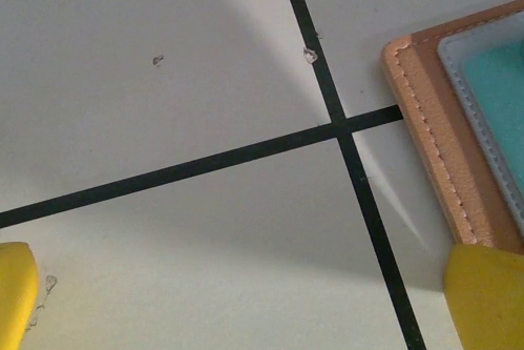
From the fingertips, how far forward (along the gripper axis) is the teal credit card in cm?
2.4 cm.
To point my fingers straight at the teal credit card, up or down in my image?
Up.
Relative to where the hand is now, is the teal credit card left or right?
Right.
